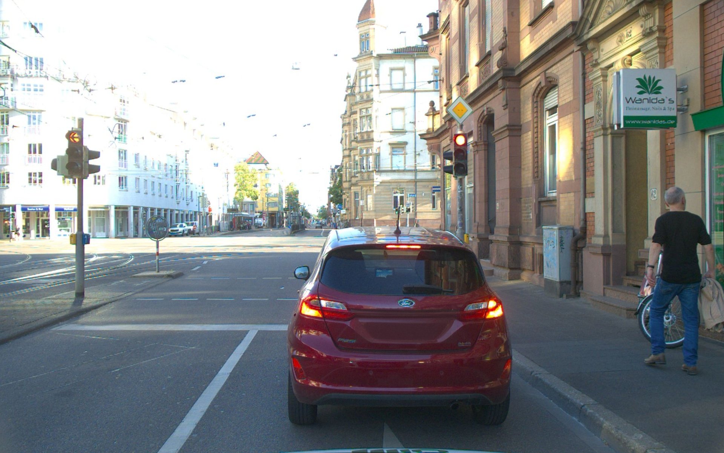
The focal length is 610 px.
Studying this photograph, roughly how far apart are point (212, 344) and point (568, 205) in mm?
7401

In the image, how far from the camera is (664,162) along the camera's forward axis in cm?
848

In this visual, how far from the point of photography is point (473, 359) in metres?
4.10

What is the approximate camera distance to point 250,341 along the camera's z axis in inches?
311

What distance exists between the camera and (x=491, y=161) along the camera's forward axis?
685 inches

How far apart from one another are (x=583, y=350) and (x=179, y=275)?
12294mm

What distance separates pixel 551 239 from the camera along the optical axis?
11.7 m

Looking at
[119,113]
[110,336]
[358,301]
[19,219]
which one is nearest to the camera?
[358,301]

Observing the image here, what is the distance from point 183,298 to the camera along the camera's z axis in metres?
12.2

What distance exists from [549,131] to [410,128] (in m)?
49.6

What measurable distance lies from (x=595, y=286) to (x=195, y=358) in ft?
23.0

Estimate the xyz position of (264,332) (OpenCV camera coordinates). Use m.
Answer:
(-1.43, 1.45, 8.43)

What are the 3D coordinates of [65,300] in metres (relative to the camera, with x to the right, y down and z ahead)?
(-5.66, 1.39, 11.40)

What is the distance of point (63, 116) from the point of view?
204 ft

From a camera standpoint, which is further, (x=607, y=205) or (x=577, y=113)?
(x=577, y=113)

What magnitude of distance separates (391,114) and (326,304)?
59704 mm

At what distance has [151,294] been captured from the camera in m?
12.7

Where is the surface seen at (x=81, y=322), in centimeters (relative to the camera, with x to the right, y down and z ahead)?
(-437, 144, 928)

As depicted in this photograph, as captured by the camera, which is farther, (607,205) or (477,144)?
(477,144)

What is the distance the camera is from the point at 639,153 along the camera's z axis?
10177 millimetres

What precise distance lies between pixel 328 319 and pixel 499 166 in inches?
477

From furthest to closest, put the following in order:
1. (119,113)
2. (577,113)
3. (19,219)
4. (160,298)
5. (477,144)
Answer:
(119,113), (19,219), (477,144), (160,298), (577,113)

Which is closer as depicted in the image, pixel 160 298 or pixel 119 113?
pixel 160 298
